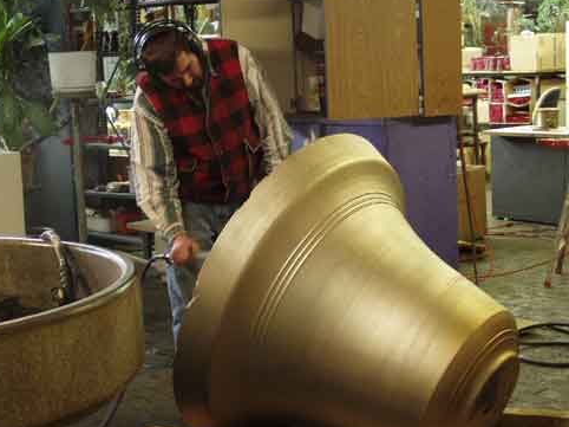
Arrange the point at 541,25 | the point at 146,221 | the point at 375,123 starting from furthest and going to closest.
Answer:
the point at 541,25, the point at 146,221, the point at 375,123

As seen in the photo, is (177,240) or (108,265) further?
(177,240)

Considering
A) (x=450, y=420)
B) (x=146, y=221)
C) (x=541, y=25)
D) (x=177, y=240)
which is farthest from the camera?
(x=541, y=25)

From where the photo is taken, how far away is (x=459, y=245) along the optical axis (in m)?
6.86

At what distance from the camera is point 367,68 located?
5442mm

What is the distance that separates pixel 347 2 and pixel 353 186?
3103mm

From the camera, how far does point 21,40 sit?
716 centimetres

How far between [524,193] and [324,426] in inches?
232

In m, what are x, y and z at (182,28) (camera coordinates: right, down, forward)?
(-0.34, -0.61, 3.31)

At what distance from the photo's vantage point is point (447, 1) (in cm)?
560

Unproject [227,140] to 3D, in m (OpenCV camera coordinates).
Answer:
(-0.20, -0.26, 3.50)

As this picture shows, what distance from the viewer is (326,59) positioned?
17.5 feet

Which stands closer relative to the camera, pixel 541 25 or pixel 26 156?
pixel 26 156

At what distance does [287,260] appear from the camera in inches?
89.5

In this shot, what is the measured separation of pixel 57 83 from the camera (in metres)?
6.38

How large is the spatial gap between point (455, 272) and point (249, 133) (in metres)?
1.33

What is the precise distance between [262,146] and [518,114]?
837 centimetres

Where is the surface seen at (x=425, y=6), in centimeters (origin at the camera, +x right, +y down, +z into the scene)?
(78, -115, 555)

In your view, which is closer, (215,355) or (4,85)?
(215,355)

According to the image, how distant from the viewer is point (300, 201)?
2271mm

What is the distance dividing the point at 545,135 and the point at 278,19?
8.85ft

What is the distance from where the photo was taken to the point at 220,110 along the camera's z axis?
11.4ft

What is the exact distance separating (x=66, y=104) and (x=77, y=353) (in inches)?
229
